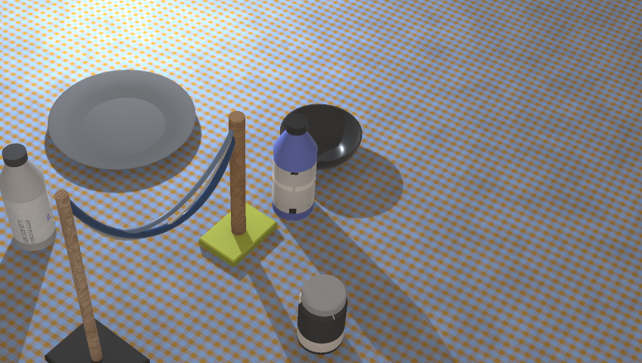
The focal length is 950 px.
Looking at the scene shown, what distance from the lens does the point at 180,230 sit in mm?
1340

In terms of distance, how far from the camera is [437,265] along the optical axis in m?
1.32

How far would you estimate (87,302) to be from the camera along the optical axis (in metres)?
1.08

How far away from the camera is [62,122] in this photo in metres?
1.46

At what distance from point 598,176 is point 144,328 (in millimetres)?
721

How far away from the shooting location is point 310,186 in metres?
1.33

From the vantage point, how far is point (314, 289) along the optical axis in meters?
1.16

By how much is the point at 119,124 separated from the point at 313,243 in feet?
1.24

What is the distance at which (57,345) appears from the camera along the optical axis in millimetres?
1183

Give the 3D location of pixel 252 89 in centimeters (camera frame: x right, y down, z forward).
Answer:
(-11.2, -15.0, 155.2)

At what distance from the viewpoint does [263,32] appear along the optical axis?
1.66 m

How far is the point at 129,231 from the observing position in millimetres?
1090

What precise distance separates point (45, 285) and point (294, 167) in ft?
1.21

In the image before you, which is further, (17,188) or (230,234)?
(230,234)

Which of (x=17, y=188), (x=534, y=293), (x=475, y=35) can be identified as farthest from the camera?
(x=475, y=35)

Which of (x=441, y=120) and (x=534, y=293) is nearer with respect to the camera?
(x=534, y=293)

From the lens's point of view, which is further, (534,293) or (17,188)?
(534,293)

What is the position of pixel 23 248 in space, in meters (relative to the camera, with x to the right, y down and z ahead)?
(-0.408, 0.092, 1.300)

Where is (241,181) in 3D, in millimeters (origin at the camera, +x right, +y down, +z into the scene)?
(-104, -1, 1241)

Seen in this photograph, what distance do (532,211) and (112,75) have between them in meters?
0.69

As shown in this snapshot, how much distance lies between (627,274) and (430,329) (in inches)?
11.92

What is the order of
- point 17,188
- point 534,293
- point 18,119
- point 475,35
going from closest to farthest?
point 17,188
point 534,293
point 18,119
point 475,35

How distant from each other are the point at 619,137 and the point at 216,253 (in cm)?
68.1
